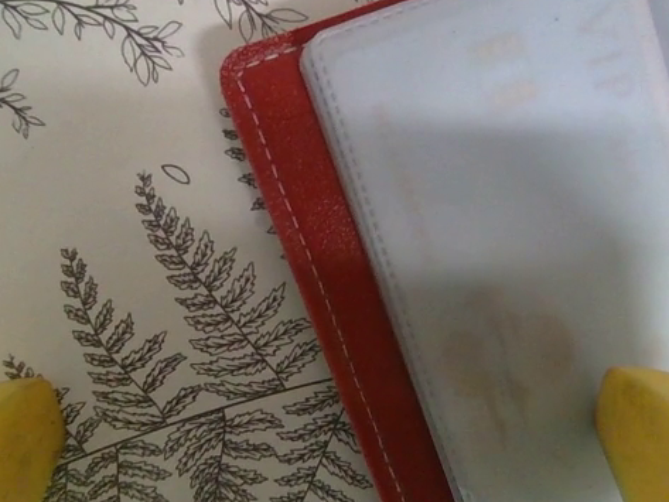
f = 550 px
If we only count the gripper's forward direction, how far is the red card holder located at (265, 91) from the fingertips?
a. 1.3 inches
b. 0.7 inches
b

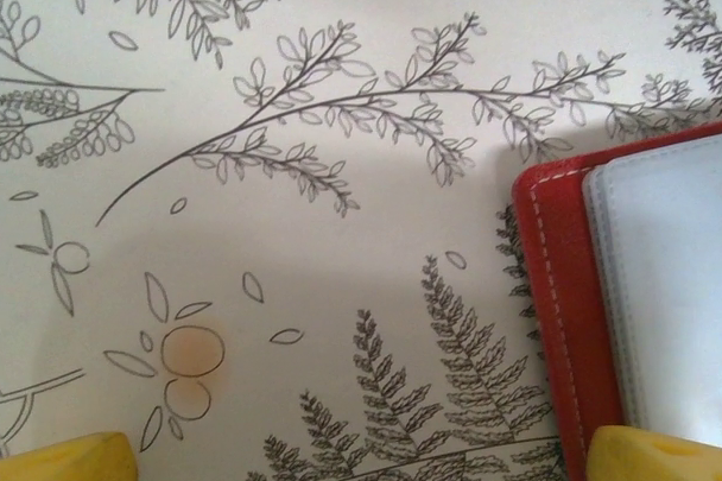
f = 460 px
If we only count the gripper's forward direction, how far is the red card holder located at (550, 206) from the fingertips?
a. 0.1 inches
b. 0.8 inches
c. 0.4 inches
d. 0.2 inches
b

